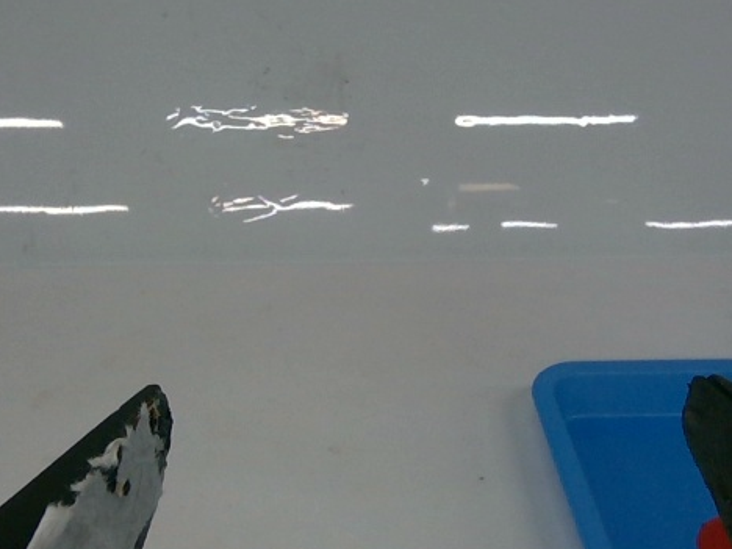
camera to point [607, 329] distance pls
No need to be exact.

Point [607, 329] sits about 51cm away.

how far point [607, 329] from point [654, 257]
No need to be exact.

I'd say 16cm.

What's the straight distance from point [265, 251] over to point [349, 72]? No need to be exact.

Best guess: 19cm.

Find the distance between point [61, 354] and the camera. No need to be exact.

That's 50cm.

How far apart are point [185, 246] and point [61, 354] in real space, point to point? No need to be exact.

They're about 17cm apart.

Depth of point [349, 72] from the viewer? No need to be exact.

Its depth is about 61cm.

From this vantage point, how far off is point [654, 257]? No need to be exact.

About 62cm.

